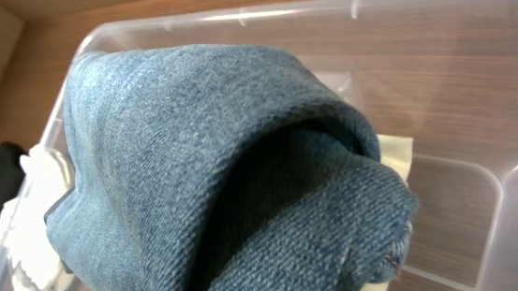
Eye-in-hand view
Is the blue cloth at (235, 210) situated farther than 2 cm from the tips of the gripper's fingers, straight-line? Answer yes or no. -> Yes
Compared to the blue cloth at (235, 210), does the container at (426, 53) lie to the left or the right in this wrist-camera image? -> right
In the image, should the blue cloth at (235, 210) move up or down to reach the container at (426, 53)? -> up
